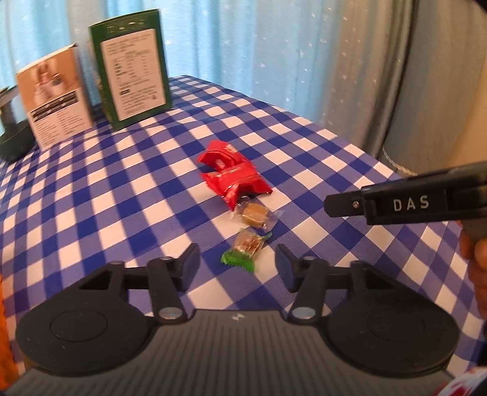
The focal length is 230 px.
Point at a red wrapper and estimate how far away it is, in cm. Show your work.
Position in the image: (236, 182)
Edge pixels: (215, 192), (258, 173)
Size in pixels = √((258 - 215)² + (192 - 173)²) = 47 px
Physical size ≈ 4.8 cm
Distance = focal length · physical size / size in pixels = 230 · 4.8 / 47 = 23.5 cm
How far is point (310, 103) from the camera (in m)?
0.94
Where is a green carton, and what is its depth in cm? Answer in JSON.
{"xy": [127, 43], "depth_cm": 28.3}
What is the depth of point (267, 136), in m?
0.34
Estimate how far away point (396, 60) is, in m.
0.74
